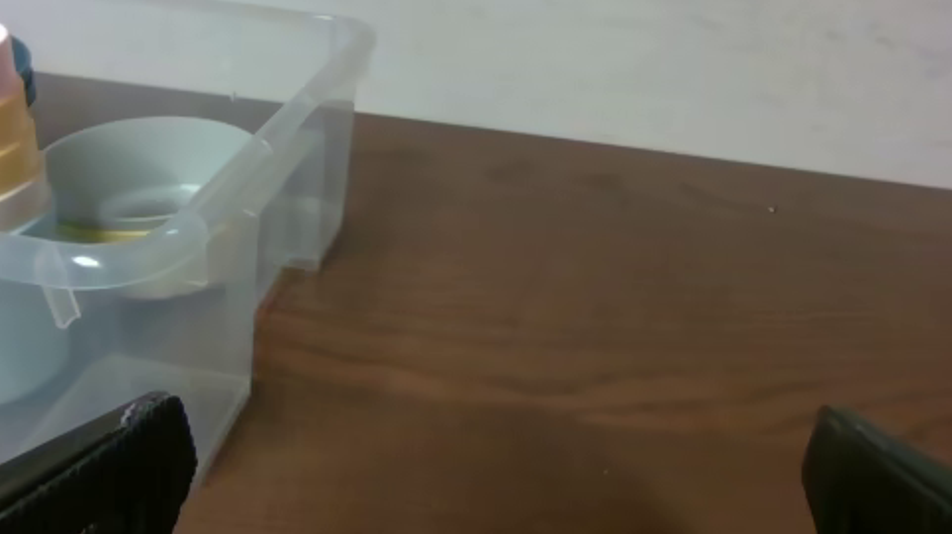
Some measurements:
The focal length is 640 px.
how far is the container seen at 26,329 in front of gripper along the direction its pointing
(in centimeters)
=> 9.0
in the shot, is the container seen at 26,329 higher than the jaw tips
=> yes
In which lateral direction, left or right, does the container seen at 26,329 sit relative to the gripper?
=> left
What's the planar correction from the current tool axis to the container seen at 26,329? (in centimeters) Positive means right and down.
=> (-14.2, 4.1)
